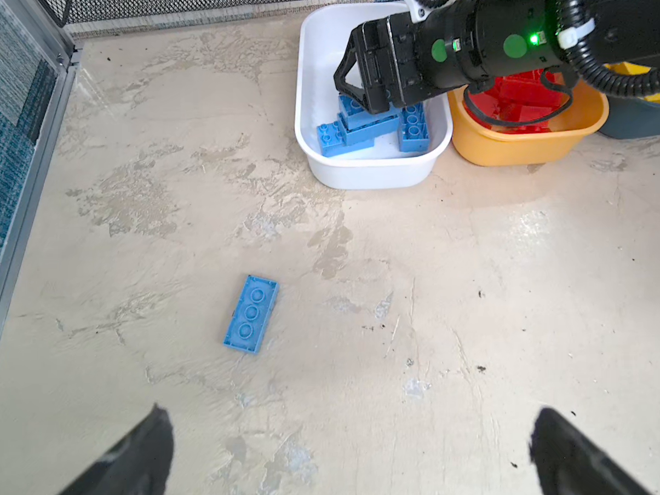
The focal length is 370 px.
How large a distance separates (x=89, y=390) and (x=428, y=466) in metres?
0.296

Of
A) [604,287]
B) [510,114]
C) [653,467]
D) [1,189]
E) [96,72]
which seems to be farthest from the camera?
[96,72]

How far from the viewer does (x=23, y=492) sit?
32.1 cm

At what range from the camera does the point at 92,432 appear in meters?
0.335

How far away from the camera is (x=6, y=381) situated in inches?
14.06

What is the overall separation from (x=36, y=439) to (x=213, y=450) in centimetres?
14.9

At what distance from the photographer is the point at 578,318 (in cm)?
34.1

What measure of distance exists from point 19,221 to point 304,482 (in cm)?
44.1

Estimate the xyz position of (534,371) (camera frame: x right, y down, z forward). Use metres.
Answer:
(0.182, 0.102, 0.326)

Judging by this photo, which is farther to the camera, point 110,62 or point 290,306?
point 110,62

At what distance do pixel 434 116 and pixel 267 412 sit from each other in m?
0.328

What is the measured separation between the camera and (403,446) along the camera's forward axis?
1.024ft

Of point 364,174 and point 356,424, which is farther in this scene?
point 364,174

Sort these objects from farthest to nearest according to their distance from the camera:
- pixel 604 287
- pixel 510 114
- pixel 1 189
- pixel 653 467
pixel 1 189
pixel 510 114
pixel 604 287
pixel 653 467

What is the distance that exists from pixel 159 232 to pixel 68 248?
0.307ft

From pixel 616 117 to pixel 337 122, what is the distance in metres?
0.322

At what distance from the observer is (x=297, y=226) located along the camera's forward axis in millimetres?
401

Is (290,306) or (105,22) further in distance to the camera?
(105,22)

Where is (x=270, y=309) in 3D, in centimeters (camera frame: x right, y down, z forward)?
(-5.5, 5.3, 35.9)

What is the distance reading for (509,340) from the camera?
0.338 m

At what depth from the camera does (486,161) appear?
0.396 m

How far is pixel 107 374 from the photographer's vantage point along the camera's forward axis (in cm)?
35.3

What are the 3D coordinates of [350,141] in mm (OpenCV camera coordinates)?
(23, -112, 405)
